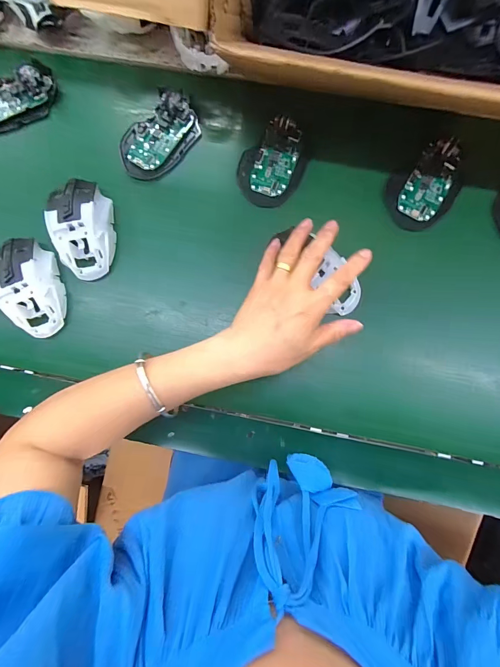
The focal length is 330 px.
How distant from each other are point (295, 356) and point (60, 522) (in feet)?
0.707

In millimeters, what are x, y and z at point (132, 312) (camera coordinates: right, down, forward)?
(-137, -24, 382)

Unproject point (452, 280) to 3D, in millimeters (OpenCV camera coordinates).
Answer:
(244, -64, 395)

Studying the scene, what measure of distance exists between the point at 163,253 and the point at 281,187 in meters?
0.159

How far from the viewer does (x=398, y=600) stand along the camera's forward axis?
0.665ft

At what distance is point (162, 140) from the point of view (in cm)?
39.2

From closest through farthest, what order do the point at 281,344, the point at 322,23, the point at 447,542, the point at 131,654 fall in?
the point at 131,654, the point at 281,344, the point at 322,23, the point at 447,542

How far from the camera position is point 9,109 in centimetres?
40.2

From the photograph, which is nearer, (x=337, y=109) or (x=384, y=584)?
(x=384, y=584)

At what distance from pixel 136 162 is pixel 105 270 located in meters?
0.135

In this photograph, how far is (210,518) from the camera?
0.255 m

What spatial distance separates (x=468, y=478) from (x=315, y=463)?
175 mm

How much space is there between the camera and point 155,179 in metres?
0.390

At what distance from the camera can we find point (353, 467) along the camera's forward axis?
353 mm

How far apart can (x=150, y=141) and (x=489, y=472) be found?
1.750 feet

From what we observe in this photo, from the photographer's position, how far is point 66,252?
36.2 centimetres

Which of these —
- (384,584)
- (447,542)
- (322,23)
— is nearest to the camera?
(384,584)

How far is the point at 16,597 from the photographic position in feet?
0.594

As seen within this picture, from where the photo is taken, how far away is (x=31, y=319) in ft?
1.216

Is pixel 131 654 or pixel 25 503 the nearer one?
pixel 131 654

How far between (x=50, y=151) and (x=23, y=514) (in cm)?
46.1

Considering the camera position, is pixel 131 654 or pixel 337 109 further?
pixel 337 109

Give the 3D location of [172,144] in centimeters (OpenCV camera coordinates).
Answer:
(-9.3, -22.8, 39.4)
